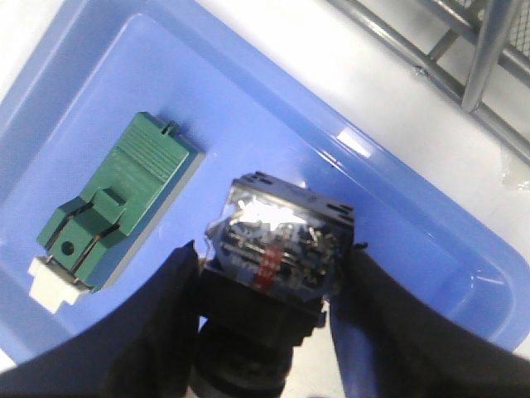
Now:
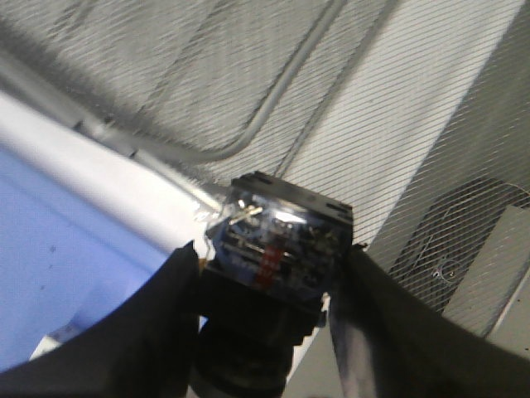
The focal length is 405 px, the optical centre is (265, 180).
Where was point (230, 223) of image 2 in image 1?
moved
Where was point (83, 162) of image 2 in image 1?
[352, 74]
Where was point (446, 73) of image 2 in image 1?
out of view
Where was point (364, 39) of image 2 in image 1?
out of view
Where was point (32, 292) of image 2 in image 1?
hidden
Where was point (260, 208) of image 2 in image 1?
moved
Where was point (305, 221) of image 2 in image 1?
moved
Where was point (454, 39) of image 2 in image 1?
out of view
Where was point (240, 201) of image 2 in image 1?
moved
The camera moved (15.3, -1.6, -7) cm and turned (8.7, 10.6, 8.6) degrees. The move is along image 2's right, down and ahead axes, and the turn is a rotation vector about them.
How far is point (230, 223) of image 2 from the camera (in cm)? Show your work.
In image 1: it moved, so can't triangulate
Depth ≈ 11.3 cm
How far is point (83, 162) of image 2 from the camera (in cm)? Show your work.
In image 1: (352, 74)
Lens distortion: small
Without the rotation = (352, 74) rotated by (-8.7, -10.6, -8.6) degrees = (263, 133)
Disparity in x = 263 - 83 = 180 px
Pixels from centre = 263 - 265 = -2 px
Depth = (focal length × move right - pixels from centre × move ahead) / disparity = (405 × 15.3 - (-2) × (-7)) / 180 = (6196.5 - 14) / 180 = 6182.5 / 180 = 34.3 cm
